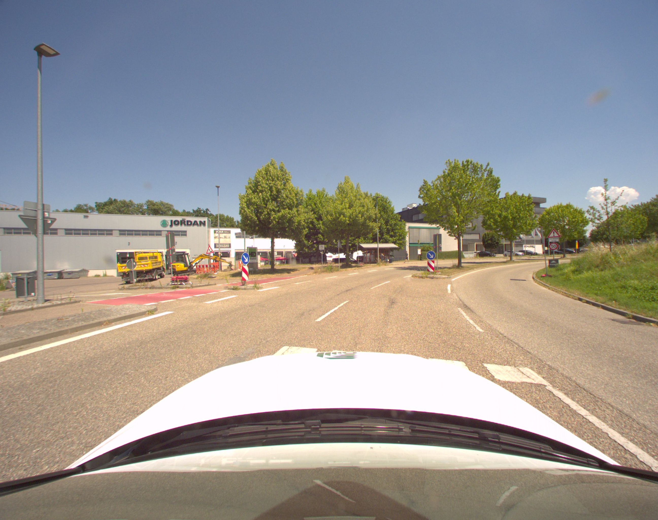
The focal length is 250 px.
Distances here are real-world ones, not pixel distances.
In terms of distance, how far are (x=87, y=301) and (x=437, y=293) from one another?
13.6m

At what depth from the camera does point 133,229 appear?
46.0 meters

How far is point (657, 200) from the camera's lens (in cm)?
4519

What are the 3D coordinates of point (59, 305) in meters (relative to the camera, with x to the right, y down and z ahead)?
(-8.91, 1.51, 8.01)

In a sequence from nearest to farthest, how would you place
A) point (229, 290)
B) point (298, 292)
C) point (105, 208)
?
1. point (298, 292)
2. point (229, 290)
3. point (105, 208)

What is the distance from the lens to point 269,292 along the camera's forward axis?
34.9ft

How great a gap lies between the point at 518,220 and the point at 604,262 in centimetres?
2033

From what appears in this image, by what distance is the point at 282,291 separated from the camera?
434 inches

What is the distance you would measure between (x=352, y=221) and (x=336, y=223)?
11.6 feet

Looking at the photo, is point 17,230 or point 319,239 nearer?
point 319,239

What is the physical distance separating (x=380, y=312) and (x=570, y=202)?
45303 mm

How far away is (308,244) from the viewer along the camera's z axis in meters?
33.3

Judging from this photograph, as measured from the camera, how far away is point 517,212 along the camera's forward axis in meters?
29.7

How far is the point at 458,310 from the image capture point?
710 centimetres

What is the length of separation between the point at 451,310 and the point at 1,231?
66.2m

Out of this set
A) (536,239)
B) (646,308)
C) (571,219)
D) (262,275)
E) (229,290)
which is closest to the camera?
(646,308)

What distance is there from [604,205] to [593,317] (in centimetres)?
1026

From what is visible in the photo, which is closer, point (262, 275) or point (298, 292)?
point (298, 292)

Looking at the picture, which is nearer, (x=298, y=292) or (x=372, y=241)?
(x=298, y=292)

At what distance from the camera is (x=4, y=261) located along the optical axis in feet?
131

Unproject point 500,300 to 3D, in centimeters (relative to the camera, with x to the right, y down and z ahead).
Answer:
(590, 145, 870)

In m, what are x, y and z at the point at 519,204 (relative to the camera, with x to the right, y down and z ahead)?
(23.54, -6.75, 31.13)

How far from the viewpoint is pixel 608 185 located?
12276 millimetres
